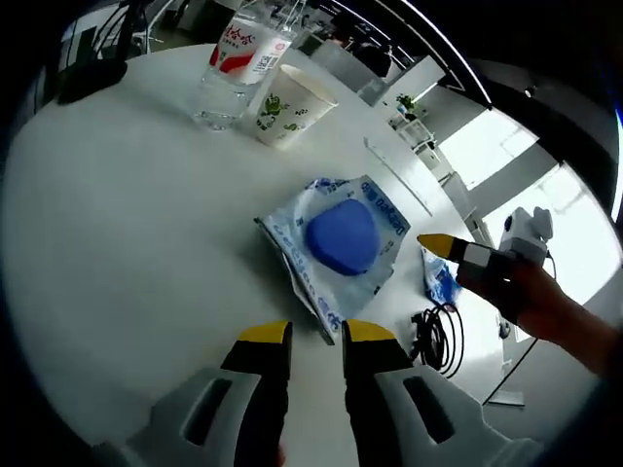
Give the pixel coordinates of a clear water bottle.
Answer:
(238, 58)

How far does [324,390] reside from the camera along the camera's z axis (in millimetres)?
120

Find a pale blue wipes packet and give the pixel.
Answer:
(341, 238)

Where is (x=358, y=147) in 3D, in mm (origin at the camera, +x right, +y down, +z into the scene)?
(83, -171, 386)

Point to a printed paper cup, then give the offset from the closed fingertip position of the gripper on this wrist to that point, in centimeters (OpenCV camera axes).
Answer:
(292, 105), offset (-2.1, -16.9, 4.2)

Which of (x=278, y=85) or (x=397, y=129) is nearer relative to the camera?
(x=278, y=85)

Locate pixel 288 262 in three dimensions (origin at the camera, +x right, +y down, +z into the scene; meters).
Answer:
(-0.018, 0.019, 0.129)

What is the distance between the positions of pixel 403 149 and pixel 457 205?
100.4cm

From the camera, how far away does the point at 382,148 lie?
1.670ft

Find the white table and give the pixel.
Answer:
[117, 243]

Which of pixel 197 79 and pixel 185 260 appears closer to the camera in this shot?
pixel 185 260

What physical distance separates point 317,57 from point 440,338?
3.740ft

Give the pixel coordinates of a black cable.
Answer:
(438, 336)

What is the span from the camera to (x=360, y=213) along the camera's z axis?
23.7 cm

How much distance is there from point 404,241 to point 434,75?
237.55 inches

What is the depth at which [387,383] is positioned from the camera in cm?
5.4

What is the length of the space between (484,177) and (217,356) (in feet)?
12.514

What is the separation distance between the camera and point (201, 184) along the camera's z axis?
0.139m

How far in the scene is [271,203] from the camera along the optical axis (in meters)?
0.174

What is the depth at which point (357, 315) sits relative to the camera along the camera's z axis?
176 millimetres

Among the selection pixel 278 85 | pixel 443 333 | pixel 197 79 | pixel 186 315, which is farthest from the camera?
pixel 443 333

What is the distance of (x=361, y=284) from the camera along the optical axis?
0.188 meters
